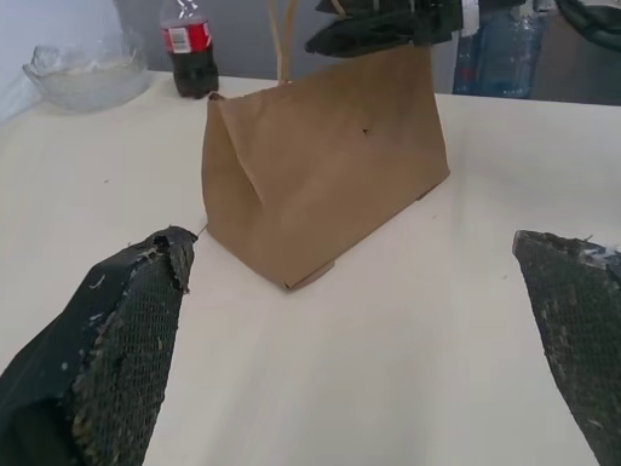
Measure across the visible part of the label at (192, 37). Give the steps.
Physical size ≈ 5.6 cm
Opposite edges: (165, 42), (209, 35)
Size in the image = √((209 − 165)² + (42 − 35)²) = 45 px
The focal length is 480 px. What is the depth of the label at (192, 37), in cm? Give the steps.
Depth = focal length × physical size / size in the image = 480 × 5.6 / 45 = 59.7 cm
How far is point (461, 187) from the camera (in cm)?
42.7
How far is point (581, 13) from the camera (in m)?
0.29
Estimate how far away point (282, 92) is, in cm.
32.7
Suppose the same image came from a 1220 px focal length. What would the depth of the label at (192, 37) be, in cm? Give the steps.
Depth = focal length × physical size / size in the image = 1220 × 5.6 / 45 = 151.8 cm
